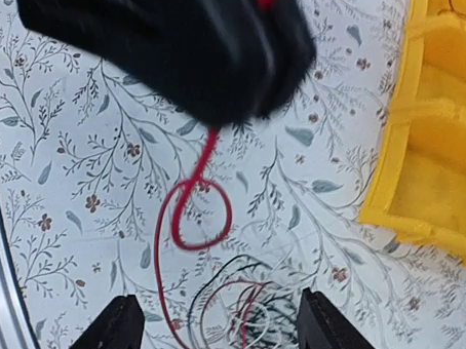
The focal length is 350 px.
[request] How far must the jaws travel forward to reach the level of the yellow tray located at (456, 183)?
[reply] The yellow tray located at (456, 183) is 20.5 centimetres ahead.
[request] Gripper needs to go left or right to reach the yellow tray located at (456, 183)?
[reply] Going by the photo, right.
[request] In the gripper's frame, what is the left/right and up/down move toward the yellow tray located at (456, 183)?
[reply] The alignment correction needed for the yellow tray located at (456, 183) in the gripper's frame is 27.1 centimetres to the right and 10.2 centimetres down.
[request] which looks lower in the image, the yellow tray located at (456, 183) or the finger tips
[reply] The finger tips are lower in the image.
